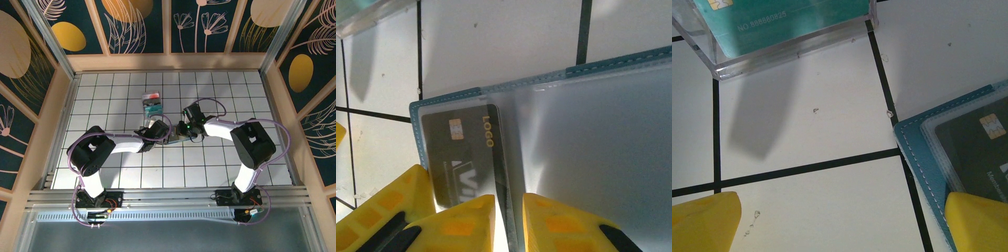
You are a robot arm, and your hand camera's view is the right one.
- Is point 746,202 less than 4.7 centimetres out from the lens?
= No
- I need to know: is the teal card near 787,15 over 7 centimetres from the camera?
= Yes
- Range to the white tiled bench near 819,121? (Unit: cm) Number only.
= 11.6
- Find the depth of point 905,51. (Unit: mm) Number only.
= 124
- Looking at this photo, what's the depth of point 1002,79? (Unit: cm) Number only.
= 11.6
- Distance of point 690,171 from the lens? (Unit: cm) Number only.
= 11.2
